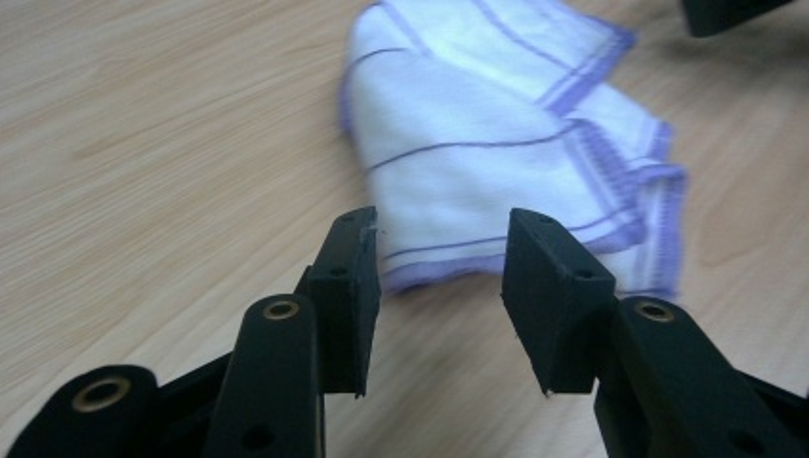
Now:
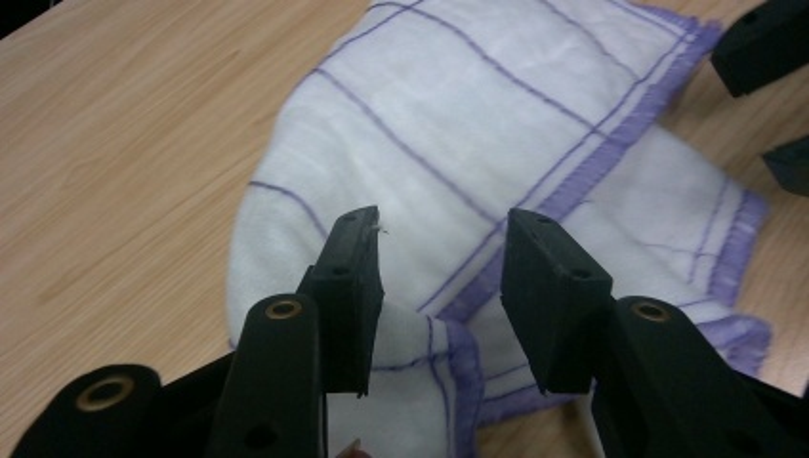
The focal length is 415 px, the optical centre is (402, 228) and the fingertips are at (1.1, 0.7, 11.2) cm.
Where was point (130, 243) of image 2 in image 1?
[168, 123]
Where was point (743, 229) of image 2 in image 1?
[663, 141]
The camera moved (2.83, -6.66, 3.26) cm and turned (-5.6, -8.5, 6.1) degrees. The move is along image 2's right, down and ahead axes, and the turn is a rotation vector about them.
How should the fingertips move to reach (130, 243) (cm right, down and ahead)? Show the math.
Same point in image 1: (168, 123)
Lens distortion: small
Without the rotation = (168, 123) rotated by (5.6, 8.5, -6.1) degrees = (227, 109)
Disparity in y = 109 - 243 = -134 px
Pixels from centre = 109 - 228 = -119 px
Depth = (focal length * move down - pixels from centre * move ahead) / disparity = (415 * (-6.66) - (-119) * 3.26) / (-134) = (-2763.9 - (-387.94)) / (-134) = -2375.96 / (-134) = 17.7 cm
Right of the camera = (x - centre x) * depth / focal length = (130 - 402) * 17.7 / 415 = -11.6 cm
Down from the camera = (y - centre y) * depth / focal length = (243 - 228) * 17.7 / 415 = 0.6 cm
From the fingertips = (right, down, depth) - fingertips = (-11.6, 0.6, 17.7) - (1.1, 0.7, 11.2) = (-12.7, -0.1, 6.5) cm
Between the fingers? no
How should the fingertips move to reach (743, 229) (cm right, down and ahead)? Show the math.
Same point in image 1: (663, 141)
Lens distortion: small
Without the rotation = (663, 141) rotated by (5.6, 8.5, -6.1) degrees = (754, 49)
Disparity in y = 49 - 229 = -180 px
Pixels from centre = 49 - 228 = -179 px
Depth = (focal length * move down - pixels from centre * move ahead) / disparity = (415 * (-6.66) - (-179) * 3.26) / (-180) = (-2763.9 - (-583.54)) / (-180) = -2180.36 / (-180) = 12.1 cm
Right of the camera: about 10.1 cm
Down from the camera: about 0.0 cm
From the fingertips = (right, down, depth) - fingertips = (10.1, 0.0, 12.1) - (1.1, 0.7, 11.2) = (9.0, -0.7, 0.9) cm
Between the fingers? no
